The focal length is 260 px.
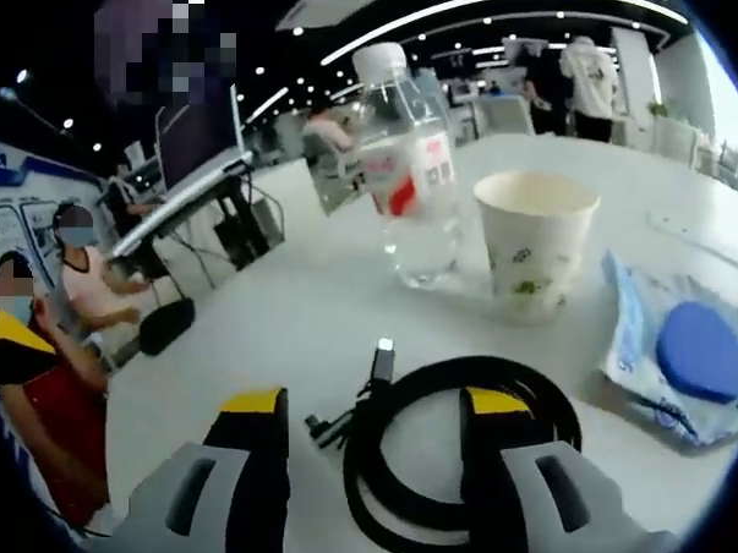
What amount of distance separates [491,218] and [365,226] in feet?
0.735

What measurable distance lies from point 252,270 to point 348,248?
0.447 ft

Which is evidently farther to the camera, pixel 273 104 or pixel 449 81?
pixel 273 104

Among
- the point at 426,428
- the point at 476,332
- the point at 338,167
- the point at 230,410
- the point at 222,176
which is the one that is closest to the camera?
the point at 230,410

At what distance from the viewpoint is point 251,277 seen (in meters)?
0.306

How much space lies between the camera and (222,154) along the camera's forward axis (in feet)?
1.090

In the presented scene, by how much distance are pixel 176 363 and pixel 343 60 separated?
5.115 meters

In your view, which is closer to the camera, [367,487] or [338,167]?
[367,487]

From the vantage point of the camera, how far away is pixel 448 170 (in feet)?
0.486

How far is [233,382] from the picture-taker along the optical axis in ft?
0.545

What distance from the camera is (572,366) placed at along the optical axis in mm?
104

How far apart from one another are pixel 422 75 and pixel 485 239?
2.768 meters

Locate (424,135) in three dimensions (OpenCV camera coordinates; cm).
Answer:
(3.1, -8.2, 13.2)

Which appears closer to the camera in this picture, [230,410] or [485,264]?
[230,410]

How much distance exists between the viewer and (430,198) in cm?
14.7

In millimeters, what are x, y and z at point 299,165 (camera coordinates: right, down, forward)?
(-481, -762, 1629)

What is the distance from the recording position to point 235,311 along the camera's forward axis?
0.818 feet

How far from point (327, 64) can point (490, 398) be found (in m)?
5.174

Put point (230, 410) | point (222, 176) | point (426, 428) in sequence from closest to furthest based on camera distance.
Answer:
1. point (230, 410)
2. point (426, 428)
3. point (222, 176)

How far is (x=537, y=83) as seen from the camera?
1.345 metres

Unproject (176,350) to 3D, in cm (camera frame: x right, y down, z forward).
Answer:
(-21.0, 8.0, 21.9)

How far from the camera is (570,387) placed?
3.75 inches

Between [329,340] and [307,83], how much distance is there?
5025mm
